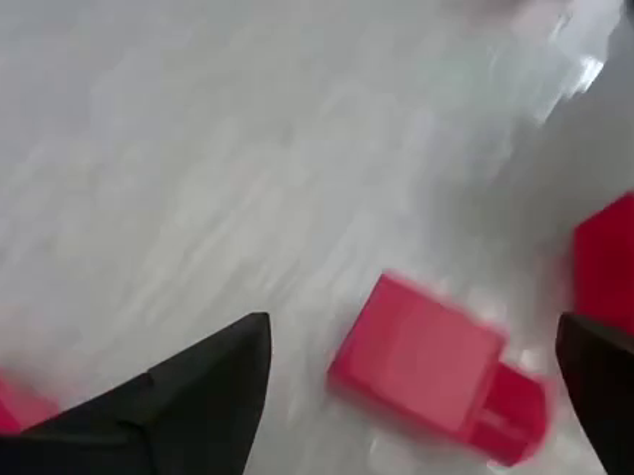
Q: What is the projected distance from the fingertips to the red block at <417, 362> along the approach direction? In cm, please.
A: 1.1 cm
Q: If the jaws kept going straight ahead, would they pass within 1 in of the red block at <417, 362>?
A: yes
